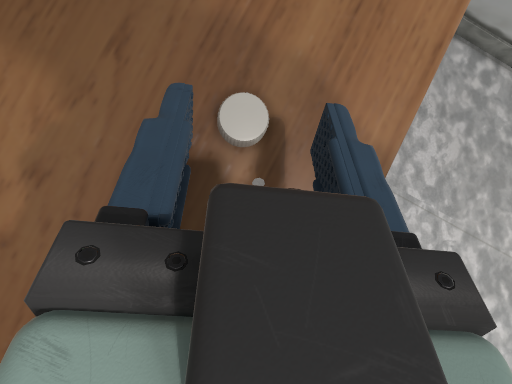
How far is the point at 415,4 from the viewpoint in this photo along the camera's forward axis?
24.7 centimetres

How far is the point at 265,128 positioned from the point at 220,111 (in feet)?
0.102

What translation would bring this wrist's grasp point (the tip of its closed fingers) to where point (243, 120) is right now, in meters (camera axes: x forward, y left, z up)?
(0.058, 0.008, 0.012)

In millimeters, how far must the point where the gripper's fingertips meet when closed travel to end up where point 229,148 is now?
74

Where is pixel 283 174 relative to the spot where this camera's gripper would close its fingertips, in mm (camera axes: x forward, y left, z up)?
(75, -19, -22)

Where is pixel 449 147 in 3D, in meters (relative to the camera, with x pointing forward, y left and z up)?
(1.138, -0.671, 0.154)

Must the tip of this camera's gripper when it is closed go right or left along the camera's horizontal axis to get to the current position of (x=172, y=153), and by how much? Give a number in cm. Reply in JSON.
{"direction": "left", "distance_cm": 2.8}

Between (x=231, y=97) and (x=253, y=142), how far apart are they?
32 millimetres

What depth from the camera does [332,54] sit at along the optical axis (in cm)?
23.7

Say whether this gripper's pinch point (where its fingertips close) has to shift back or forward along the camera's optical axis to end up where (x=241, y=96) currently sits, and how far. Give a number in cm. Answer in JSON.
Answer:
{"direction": "forward", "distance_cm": 5.8}

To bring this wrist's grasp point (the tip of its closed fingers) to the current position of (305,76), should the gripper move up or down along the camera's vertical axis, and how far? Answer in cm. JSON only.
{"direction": "up", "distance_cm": 4.9}

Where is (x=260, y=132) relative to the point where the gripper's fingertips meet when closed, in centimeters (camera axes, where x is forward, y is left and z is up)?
(5.9, -0.3, 0.5)

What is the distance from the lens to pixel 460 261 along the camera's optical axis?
8.1 centimetres

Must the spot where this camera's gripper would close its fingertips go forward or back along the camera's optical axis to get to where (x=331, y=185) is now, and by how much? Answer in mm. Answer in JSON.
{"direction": "back", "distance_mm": 25}

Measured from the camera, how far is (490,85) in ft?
3.825

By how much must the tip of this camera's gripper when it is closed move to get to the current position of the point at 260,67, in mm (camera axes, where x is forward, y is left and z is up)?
(76, -3, 54)

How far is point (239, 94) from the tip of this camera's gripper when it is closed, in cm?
6.6

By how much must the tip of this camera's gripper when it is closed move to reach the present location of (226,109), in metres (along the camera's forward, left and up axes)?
(0.057, 0.019, 0.019)

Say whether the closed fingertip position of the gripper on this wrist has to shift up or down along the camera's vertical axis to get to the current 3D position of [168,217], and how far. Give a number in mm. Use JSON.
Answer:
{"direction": "down", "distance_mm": 41}

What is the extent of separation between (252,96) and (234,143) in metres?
0.033
